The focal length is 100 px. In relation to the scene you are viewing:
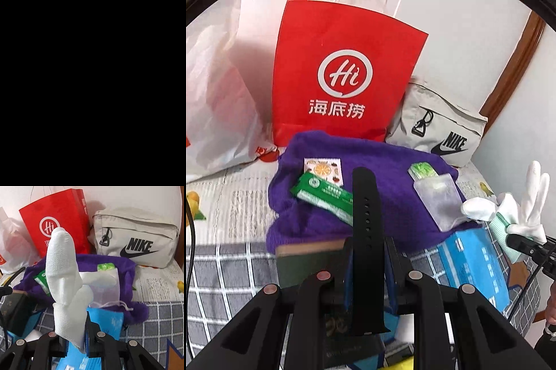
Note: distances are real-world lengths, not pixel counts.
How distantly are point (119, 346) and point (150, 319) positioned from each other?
194 millimetres

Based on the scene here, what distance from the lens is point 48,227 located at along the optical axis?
1.059ft

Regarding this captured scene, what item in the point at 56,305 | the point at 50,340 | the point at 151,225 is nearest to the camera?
the point at 50,340

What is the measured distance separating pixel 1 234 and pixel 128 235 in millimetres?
468

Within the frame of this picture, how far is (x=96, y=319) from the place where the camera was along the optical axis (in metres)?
0.18

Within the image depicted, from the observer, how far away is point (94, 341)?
2.80 inches

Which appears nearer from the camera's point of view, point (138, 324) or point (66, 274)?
point (66, 274)

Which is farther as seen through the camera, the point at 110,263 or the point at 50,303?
the point at 110,263

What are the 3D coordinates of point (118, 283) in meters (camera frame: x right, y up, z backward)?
(0.066, -0.013, -0.253)

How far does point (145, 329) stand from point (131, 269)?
0.17 metres

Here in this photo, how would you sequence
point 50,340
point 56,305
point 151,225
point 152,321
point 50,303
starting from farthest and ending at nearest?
point 151,225 > point 50,303 > point 152,321 > point 56,305 > point 50,340

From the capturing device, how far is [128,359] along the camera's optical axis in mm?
54

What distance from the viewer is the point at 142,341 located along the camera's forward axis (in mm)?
182

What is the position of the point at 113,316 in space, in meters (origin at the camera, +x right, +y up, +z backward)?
(0.041, -0.068, -0.180)

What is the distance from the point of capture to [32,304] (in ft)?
0.86

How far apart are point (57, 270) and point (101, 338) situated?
2.54 inches

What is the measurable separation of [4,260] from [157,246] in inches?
23.86

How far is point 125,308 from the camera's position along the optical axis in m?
0.21

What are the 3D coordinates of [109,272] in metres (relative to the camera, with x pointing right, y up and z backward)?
(0.049, 0.015, -0.287)

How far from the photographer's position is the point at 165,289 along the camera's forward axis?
0.895 ft

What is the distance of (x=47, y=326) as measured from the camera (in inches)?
9.01

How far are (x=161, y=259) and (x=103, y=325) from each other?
0.32m

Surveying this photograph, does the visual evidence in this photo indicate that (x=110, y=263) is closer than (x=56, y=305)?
No
